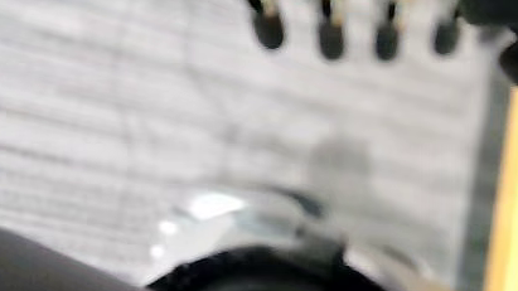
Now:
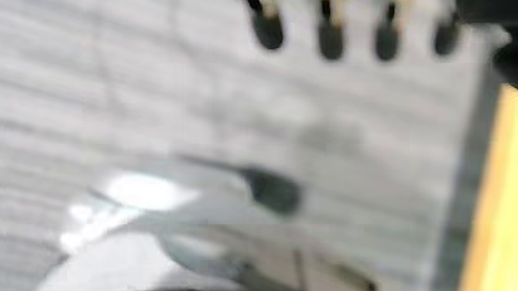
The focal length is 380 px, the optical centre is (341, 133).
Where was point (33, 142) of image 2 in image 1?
[71, 174]
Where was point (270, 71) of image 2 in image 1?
[286, 93]
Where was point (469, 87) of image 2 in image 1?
[480, 97]
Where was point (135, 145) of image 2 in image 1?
[164, 171]
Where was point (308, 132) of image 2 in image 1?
[325, 150]
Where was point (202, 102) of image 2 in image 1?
[224, 127]
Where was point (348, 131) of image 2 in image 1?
[363, 147]
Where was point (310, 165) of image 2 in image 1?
[329, 182]
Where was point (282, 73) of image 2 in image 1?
[298, 95]
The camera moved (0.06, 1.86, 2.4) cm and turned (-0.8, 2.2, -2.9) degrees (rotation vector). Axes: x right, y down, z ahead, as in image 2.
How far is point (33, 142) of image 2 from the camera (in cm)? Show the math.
In image 1: (71, 174)
Lens distortion: small
Without the rotation = (71, 174) rotated by (0.8, -2.2, 2.9) degrees = (47, 155)
Parallax in x = 47 − 33 = 14 px
Pixels from centre = 47 − 341 = -294 px
Depth = (focal length × move right − pixels from centre × move ahead) / parallax = (380 × 0.06 − (-294) × 2.4) / 14 = (22.8 − (-705.6)) / 14 = 728.4 / 14 = 52.0 cm
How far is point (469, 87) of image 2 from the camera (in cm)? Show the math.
In image 1: (480, 97)
Lens distortion: small
Without the rotation = (480, 97) rotated by (0.8, -2.2, 2.9) degrees = (466, 99)
Parallax in y = 99 − 87 = 12 px
Pixels from centre = 99 − 133 = -34 px
Depth = (focal length × move down − pixels from centre × move ahead) / parallax = (380 × 1.86 − (-34) × 2.4) / 12 = (706.8 − (-81.6)) / 12 = 788.4 / 12 = 65.7 cm
